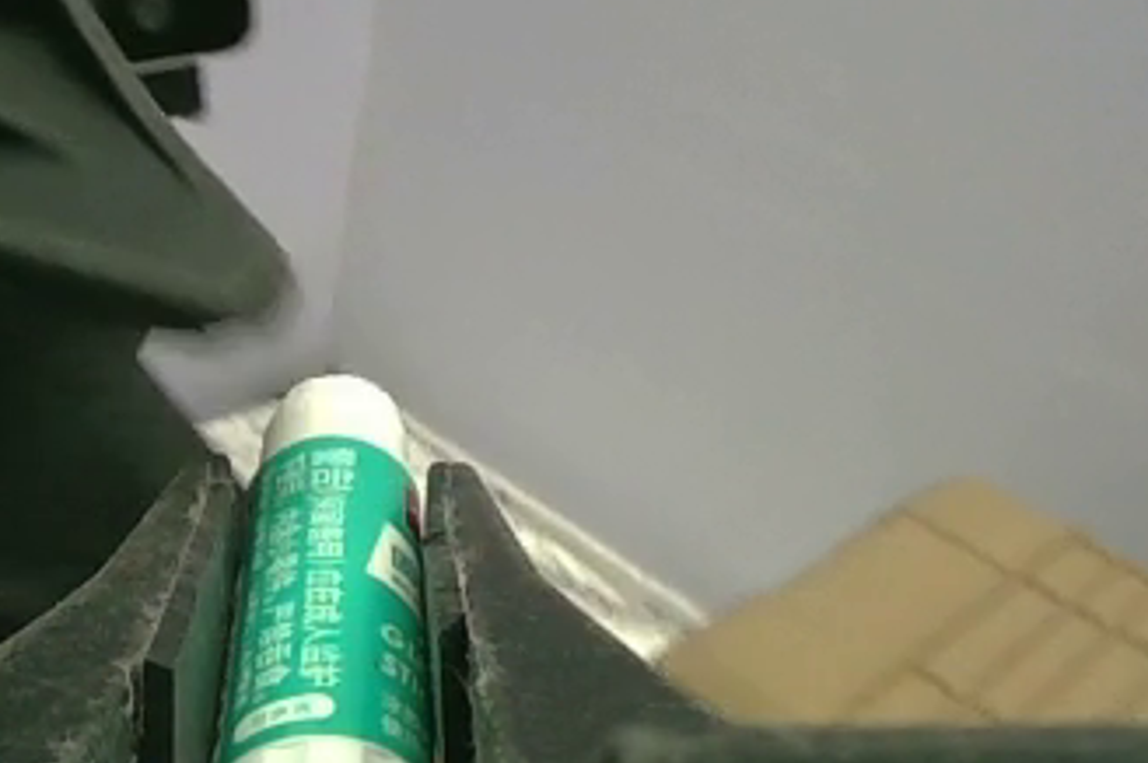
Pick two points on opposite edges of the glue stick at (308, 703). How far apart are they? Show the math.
Actual span ~ 1.7 cm
Edges: (225, 703), (428, 703)
Span in the image = 428 - 225 = 203 px
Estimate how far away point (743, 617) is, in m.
0.458
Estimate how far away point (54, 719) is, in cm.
8.2
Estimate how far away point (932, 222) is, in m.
0.670
